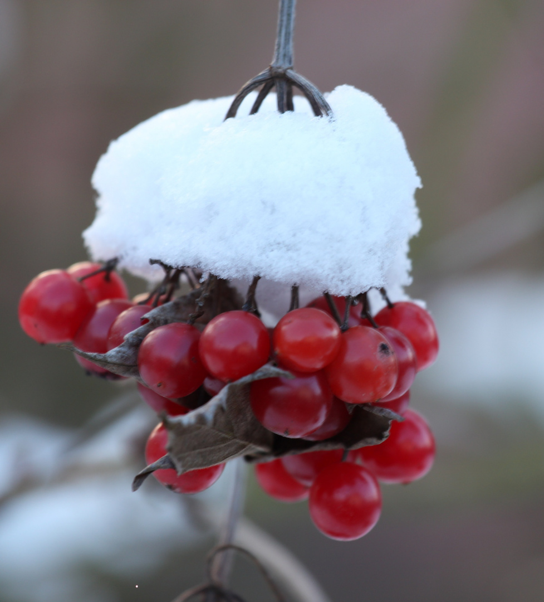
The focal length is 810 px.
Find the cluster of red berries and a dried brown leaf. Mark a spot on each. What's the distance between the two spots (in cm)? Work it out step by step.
Cluster of red berries: pixel (274, 400), depth ≈ 9.7 cm
Dried brown leaf: pixel (220, 427), depth ≈ 9.5 cm
Difference across the image ≈ 0.7 cm
Depth difference = 9.7 - 9.5 = 0.2 cm
Distance = sqrt(difference across the image^2 + depth difference^2) = sqrt(0.7^2 + 0.2^2) = 0.7 cm
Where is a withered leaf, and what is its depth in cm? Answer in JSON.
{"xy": [346, 439], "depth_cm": 10.5}
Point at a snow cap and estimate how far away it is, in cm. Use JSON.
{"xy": [261, 194], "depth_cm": 10.0}
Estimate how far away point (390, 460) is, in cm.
11.4
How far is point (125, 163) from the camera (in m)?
0.119
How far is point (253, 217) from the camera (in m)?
0.100
